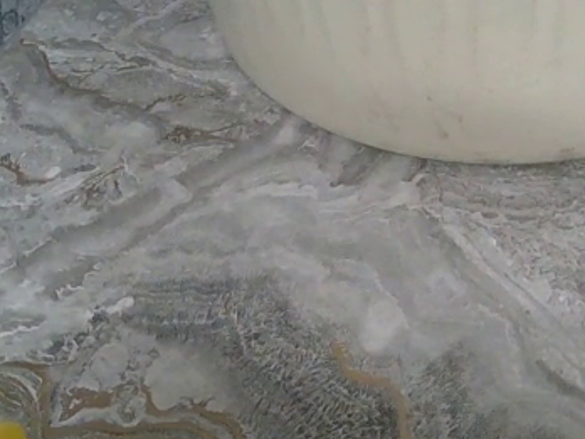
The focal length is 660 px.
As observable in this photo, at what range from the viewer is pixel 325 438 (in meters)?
0.154

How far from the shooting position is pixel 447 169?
0.197 meters

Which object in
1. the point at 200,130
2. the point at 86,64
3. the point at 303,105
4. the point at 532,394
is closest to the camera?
the point at 532,394

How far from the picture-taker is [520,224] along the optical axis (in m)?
0.181

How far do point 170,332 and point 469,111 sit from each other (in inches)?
3.86

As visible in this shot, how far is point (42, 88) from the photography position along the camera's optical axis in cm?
25.4

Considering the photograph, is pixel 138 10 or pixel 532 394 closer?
pixel 532 394

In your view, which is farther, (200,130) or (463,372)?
(200,130)

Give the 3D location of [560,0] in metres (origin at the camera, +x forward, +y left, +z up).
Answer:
(0.139, -0.058, 0.048)

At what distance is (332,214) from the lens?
19.5 centimetres

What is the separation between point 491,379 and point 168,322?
0.086 metres

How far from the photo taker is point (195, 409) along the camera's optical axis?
0.164 meters

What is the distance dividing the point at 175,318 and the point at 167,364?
0.043 ft

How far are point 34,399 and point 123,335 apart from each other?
0.087ft

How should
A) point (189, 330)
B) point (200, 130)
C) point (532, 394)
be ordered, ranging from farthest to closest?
point (200, 130) → point (189, 330) → point (532, 394)

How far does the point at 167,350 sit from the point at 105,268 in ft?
0.117

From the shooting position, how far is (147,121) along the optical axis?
0.764 feet

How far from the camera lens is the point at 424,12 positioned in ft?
0.479

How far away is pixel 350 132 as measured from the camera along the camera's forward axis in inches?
7.90

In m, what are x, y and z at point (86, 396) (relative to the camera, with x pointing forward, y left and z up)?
(0.172, 0.052, -0.045)

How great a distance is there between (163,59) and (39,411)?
0.136 meters

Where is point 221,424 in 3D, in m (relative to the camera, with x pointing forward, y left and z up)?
(0.161, 0.017, -0.049)

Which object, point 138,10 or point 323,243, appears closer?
point 323,243
